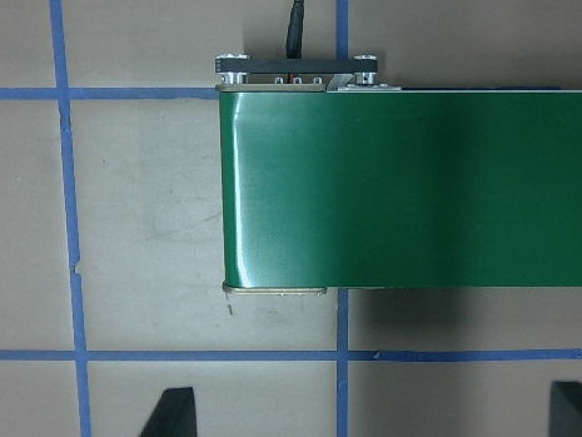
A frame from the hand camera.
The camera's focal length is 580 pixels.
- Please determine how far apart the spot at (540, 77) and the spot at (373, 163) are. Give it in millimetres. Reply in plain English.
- ~178mm
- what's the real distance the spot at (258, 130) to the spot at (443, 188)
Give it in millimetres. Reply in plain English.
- About 145mm apart.
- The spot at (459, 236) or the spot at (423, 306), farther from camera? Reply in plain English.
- The spot at (423, 306) is further.
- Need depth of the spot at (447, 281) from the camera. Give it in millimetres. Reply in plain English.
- About 443mm.
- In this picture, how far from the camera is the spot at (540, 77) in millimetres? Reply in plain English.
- Its depth is about 480mm.
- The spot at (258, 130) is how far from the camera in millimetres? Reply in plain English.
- Depth: 429mm.
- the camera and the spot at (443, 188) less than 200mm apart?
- no
